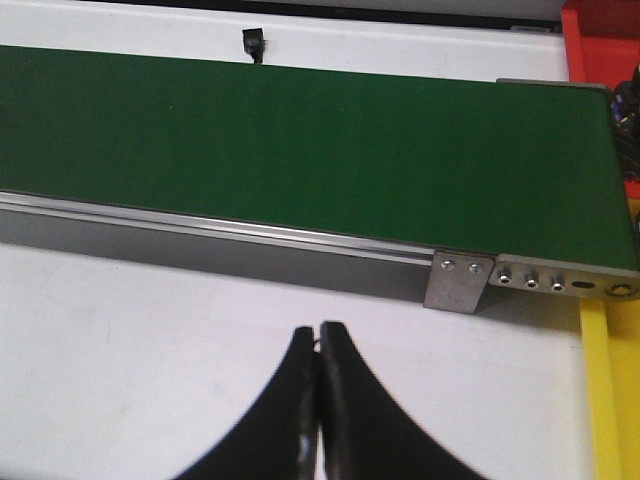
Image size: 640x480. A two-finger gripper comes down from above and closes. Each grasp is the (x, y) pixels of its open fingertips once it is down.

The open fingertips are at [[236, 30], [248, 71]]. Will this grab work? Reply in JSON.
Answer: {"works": false, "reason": "slips"}

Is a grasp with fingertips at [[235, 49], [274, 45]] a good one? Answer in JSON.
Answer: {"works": true}

